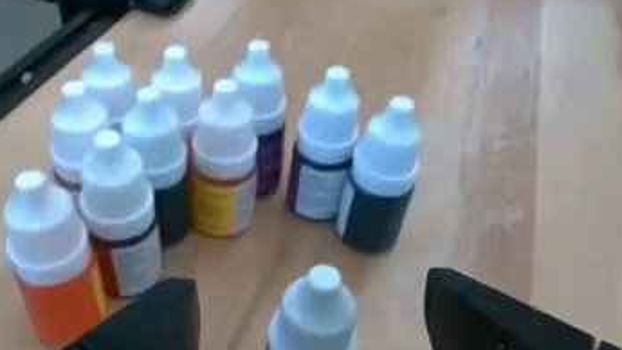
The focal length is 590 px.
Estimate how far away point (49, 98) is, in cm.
22.1
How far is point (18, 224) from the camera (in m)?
0.12
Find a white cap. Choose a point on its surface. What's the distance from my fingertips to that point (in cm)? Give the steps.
Where the fingertips would meet: pixel (315, 289), depth ~ 10.9 cm
White cap: pixel (258, 73), depth ~ 16.3 cm
Forward = object depth - fingertip depth = 16.3 - 10.9 = 5.4 cm
Right of the fingertips ~ -1.0 cm
Down from the fingertips ~ -5.1 cm
Total distance = sqrt(forward**2 + right**2 + down**2) = sqrt(5.4**2 + (-1.0)**2 + (-5.1)**2) = 7.5 cm
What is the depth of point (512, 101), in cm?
23.7
